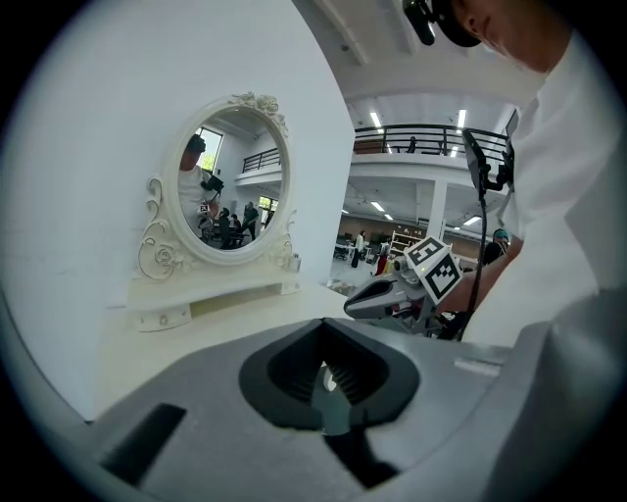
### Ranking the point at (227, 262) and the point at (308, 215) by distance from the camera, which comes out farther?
the point at (308, 215)

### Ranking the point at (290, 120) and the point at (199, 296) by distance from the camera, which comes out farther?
the point at (290, 120)

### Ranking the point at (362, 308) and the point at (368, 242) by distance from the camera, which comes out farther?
the point at (368, 242)

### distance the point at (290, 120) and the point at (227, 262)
roughly 73 cm

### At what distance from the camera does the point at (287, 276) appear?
roughly 73 cm

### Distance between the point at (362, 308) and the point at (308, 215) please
roughly 77 cm

